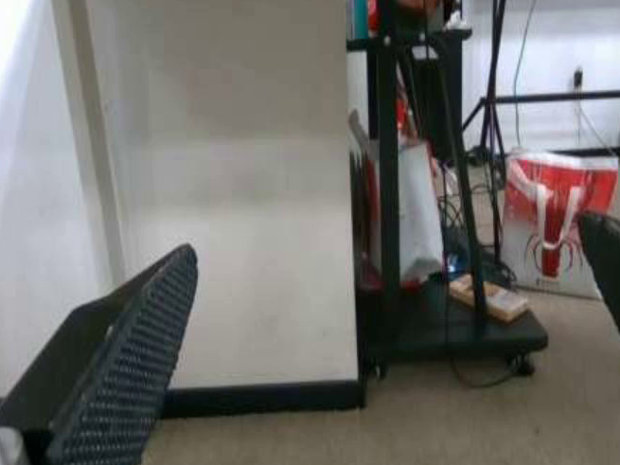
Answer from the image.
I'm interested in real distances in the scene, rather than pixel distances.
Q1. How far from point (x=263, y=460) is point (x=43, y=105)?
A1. approximately 650 millimeters

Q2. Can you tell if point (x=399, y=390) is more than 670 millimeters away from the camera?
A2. yep

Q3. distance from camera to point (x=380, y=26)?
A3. approximately 940 millimeters

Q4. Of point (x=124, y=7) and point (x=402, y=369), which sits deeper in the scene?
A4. point (x=402, y=369)

